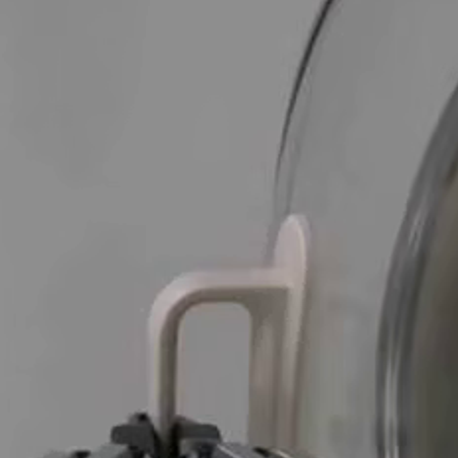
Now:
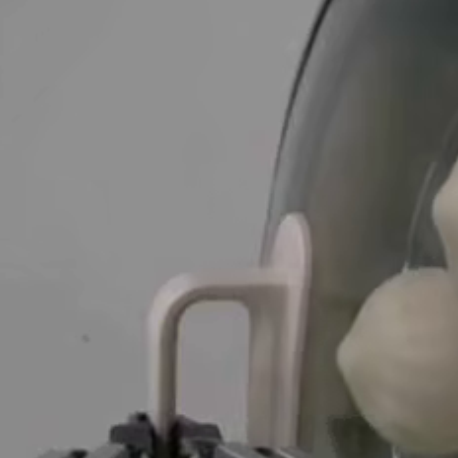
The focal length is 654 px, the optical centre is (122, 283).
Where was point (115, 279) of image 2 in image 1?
[215, 258]
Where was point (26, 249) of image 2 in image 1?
[133, 220]
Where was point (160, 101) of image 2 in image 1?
[280, 92]
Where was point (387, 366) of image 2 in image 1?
out of view
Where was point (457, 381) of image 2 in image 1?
out of view
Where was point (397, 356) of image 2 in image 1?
out of view
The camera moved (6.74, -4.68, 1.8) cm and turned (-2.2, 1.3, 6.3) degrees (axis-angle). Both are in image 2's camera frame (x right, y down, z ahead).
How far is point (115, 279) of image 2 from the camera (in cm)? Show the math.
Match in image 1: (215, 258)
Lens distortion: small
Corrected for the turn = (215, 258) rotated by (2.2, -1.3, -6.3) degrees = (195, 224)
Parallax in x = 195 - 115 = 80 px
Pixels from centre = 195 - 122 = 73 px
Depth = (focal length * move right - pixels from centre * move ahead) / parallax = (654 * 6.74 - 73 * 1.8) / 80 = (4407.96 - 131.4) / 80 = 4276.56 / 80 = 53.5 cm
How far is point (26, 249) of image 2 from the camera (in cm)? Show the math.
Match in image 1: (133, 220)
Lens distortion: small
Corrected for the turn = (133, 220) rotated by (2.2, -1.3, -6.3) degrees = (110, 195)
Parallax in x = 110 - 26 = 84 px
Pixels from centre = 110 - 122 = -12 px
Depth = (focal length * move right - pixels from centre * move ahead) / parallax = (654 * 6.74 - (-12) * 1.8) / 84 = (4407.96 - (-21.6)) / 84 = 4429.56 / 84 = 52.7 cm
